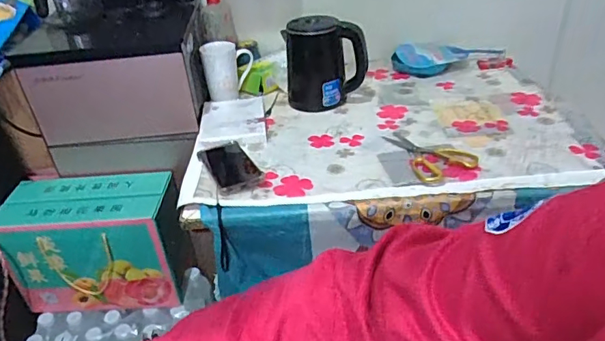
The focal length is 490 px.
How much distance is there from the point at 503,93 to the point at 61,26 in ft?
3.04

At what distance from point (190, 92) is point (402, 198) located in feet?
1.50

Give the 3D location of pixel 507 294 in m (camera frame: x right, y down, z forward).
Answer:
(0.121, 0.073, 0.288)

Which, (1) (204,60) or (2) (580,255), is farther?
(1) (204,60)

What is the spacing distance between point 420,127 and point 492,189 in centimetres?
22.1

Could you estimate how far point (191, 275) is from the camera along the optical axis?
1.08m

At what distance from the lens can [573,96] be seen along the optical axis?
1619 millimetres

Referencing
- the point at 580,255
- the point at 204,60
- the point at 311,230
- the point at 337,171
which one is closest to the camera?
the point at 580,255

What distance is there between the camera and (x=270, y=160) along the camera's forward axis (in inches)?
35.07

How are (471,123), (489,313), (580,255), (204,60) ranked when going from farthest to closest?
1. (204,60)
2. (471,123)
3. (489,313)
4. (580,255)

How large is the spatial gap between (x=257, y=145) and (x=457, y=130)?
0.38 meters

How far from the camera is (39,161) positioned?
1.04 meters

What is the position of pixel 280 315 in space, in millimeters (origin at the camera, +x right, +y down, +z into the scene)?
(-17, 115, 384)

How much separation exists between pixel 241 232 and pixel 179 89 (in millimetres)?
334

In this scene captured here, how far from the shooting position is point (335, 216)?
0.76m

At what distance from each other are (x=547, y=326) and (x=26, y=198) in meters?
0.97

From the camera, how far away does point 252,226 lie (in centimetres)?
76.9

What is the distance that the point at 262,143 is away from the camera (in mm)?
930

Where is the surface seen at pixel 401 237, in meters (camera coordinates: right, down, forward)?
(0.079, 0.054, 0.390)

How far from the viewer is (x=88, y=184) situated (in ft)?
3.24

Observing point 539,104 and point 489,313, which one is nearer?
point 489,313

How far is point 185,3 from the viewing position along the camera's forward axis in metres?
1.09

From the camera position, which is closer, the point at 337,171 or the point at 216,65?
the point at 337,171
